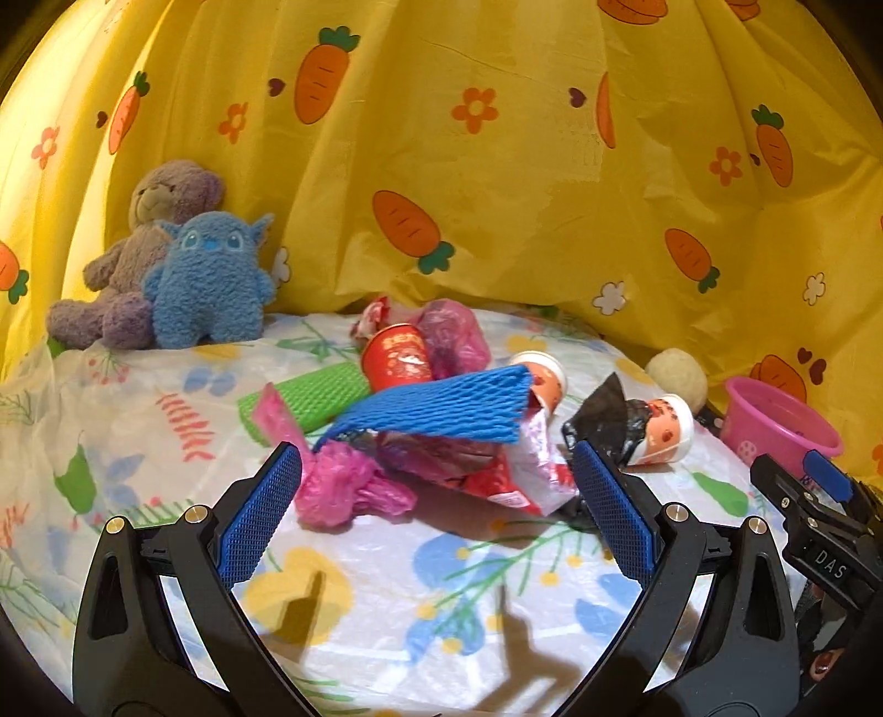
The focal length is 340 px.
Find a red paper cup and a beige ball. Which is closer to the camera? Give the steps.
Red paper cup: pixel (393, 357), depth ≈ 30.7 cm
Beige ball: pixel (679, 374), depth ≈ 47.4 cm
Depths: 30.7 < 47.4
Closer: red paper cup
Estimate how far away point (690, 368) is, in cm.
47.3
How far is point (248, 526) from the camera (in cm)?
7.1
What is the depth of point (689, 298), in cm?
56.0
